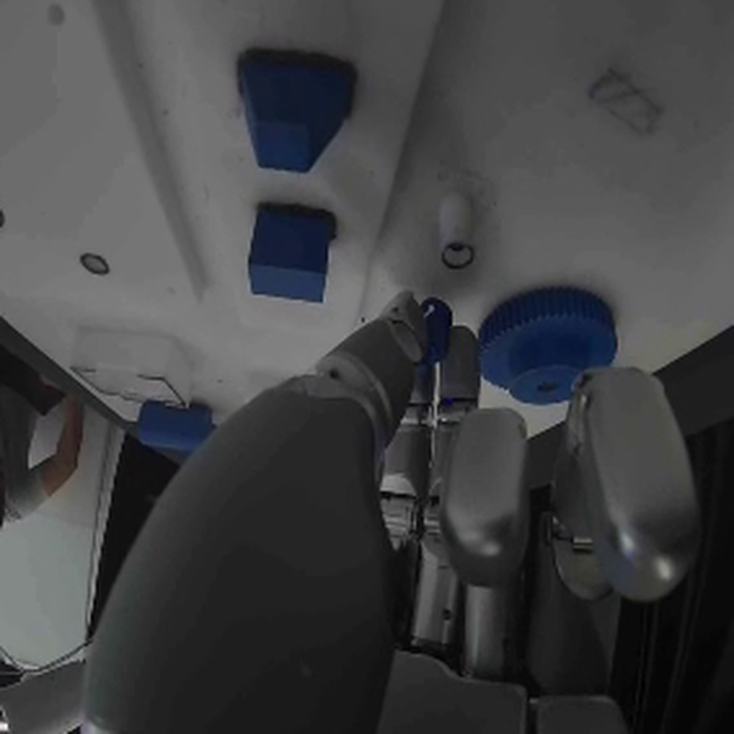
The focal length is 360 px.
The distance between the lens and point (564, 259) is 113 mm.
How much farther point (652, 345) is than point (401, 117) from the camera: 67 mm.
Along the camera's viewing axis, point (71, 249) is 105 mm out.
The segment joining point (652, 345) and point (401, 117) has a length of 148 mm.
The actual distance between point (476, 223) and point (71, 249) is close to 145 mm.
